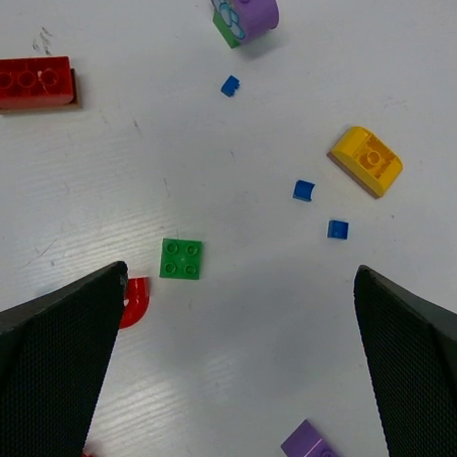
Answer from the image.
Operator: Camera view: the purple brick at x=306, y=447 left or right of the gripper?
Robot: Right
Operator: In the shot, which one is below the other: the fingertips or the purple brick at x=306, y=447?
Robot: The purple brick at x=306, y=447
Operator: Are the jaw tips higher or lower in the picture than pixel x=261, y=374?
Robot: Higher
